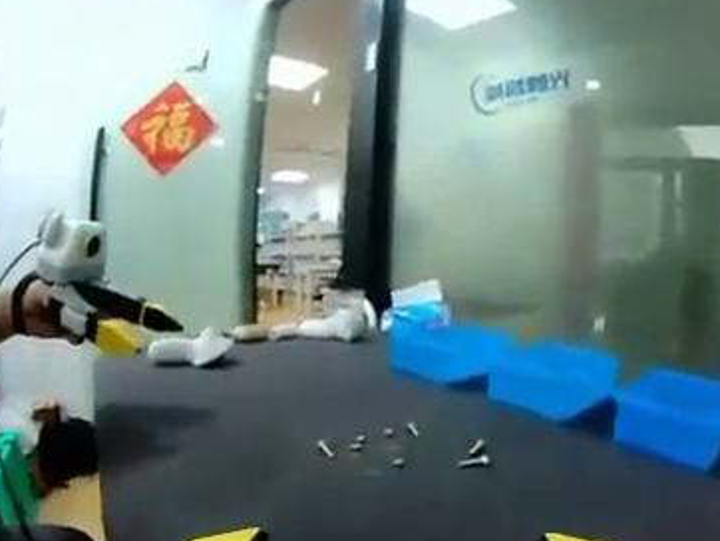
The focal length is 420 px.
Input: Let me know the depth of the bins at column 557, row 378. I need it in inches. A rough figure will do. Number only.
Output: 15
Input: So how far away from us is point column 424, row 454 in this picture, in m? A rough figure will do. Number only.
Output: 0.33
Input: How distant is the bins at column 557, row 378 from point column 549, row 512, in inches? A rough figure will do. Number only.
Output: 7
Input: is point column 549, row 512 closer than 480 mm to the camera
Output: yes
